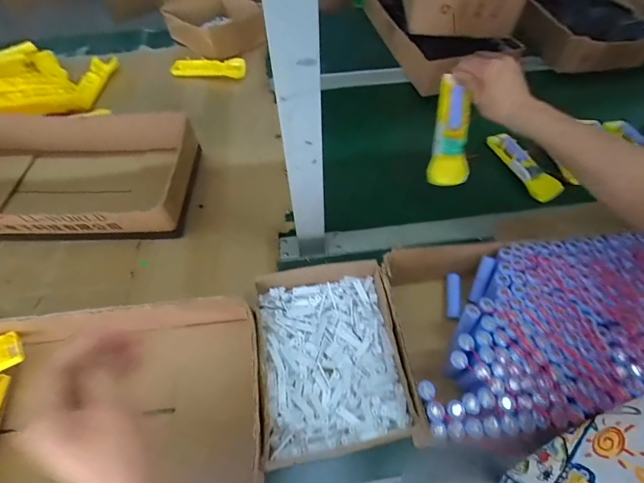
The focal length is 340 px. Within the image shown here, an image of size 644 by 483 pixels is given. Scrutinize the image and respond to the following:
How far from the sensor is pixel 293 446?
0.356 meters

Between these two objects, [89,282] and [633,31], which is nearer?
[89,282]

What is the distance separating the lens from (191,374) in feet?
1.459

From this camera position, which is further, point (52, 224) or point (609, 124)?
point (609, 124)

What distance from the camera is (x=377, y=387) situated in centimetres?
38.4

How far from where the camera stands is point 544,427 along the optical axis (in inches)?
12.99

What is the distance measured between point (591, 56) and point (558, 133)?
0.483 meters

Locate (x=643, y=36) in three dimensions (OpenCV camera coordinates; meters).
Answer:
(0.630, -0.401, 0.658)

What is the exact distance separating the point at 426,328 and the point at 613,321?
21.3 centimetres

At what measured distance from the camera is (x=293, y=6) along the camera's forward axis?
0.249m

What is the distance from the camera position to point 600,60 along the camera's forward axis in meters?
0.716

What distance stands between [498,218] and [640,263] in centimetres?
18.8

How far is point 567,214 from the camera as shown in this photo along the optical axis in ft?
1.764

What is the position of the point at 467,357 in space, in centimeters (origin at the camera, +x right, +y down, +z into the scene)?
(16.3, 13.0, 36.9)

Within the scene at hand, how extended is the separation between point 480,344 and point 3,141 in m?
0.828

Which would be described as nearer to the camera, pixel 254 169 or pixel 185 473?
pixel 185 473

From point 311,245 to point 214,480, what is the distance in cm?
31.8

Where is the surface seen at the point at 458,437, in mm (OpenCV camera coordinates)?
(135, 194, 321)

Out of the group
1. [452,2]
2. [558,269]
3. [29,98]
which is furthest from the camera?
[29,98]

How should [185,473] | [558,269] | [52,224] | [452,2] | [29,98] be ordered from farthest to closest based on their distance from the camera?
[29,98]
[452,2]
[52,224]
[558,269]
[185,473]

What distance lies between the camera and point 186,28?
0.758 metres

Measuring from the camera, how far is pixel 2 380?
0.402 m

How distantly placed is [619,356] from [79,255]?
726 mm
